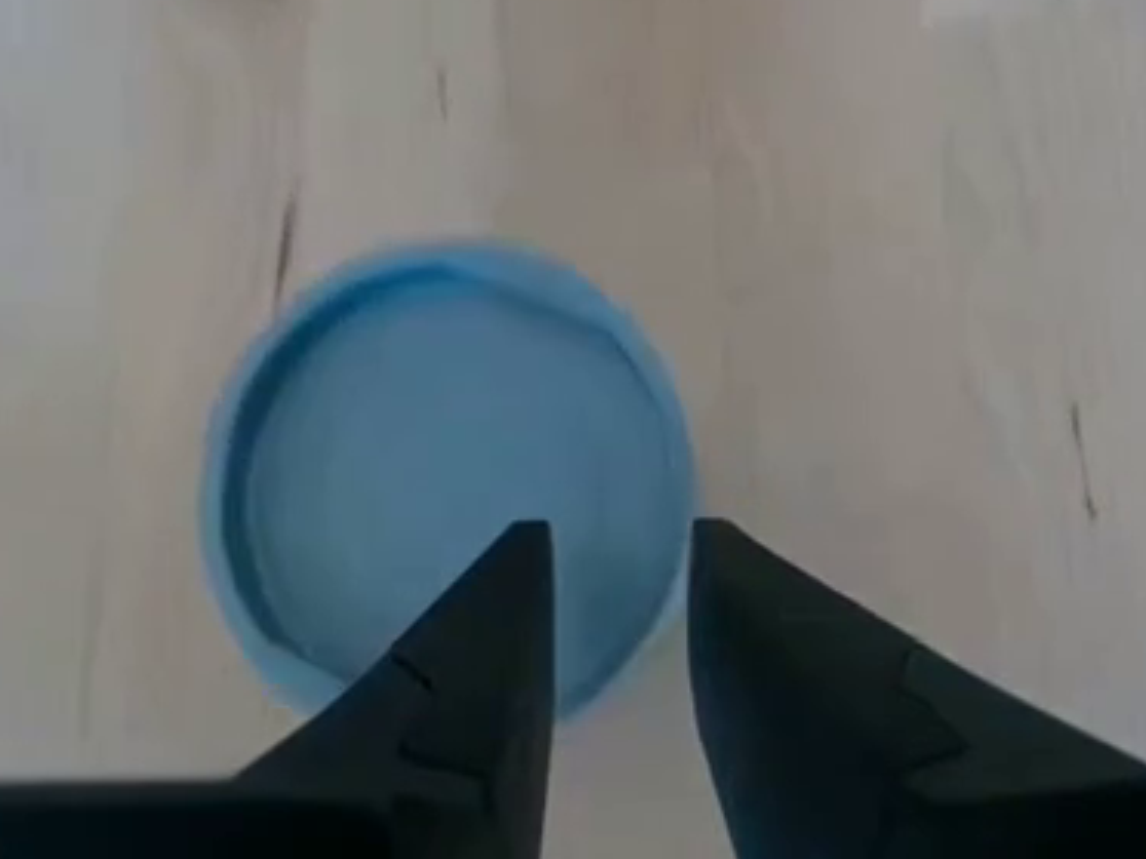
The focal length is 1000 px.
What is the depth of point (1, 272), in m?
0.25
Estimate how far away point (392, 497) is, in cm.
13.5
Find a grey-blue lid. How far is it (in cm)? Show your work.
Pixel: (448, 404)
Edges: (205, 474), (691, 480)
Size in the image = sqrt((691 - 205)^2 + (480 - 474)^2) = 486 px
Physical size ≈ 6.5 cm
Distance = focal length * physical size / size in the image = 1000 * 6.5 / 486 = 13.4 cm
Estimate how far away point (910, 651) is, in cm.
7.3
